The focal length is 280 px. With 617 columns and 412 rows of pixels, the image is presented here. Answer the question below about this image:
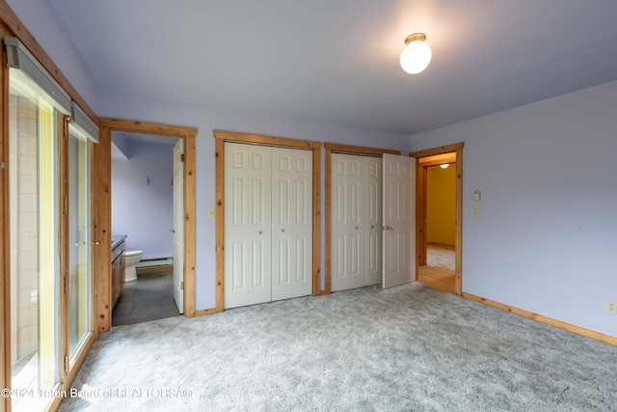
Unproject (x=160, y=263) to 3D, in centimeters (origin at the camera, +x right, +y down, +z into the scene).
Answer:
(-273, 107, 507)

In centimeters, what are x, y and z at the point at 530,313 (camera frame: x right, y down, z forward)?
(245, 118, 303)

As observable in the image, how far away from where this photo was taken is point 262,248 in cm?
340

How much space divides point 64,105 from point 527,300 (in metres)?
4.51

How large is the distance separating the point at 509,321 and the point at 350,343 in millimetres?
1820

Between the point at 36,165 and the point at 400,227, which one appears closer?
the point at 36,165

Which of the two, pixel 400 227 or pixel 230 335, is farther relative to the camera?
pixel 400 227

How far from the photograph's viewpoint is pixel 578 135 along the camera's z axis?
2.70m

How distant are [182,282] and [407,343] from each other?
2.38 m

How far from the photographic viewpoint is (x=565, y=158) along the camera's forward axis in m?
2.80

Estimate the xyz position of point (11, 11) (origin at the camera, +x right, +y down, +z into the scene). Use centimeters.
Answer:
(-125, -82, 116)

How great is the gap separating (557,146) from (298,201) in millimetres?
2870

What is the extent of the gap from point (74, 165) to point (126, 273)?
2.76m

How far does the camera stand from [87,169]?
2.47 meters

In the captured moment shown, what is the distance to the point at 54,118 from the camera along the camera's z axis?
1.73 m

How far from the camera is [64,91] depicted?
1757 millimetres

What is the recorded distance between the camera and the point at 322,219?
3.75 metres

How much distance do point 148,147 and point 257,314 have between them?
3.92m

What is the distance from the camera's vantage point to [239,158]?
3260 millimetres

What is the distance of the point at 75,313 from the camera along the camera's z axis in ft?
7.23

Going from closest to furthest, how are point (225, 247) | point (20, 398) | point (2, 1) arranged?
point (2, 1) → point (20, 398) → point (225, 247)

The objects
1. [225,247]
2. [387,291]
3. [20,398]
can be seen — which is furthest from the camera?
[387,291]

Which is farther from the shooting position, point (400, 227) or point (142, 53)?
point (400, 227)
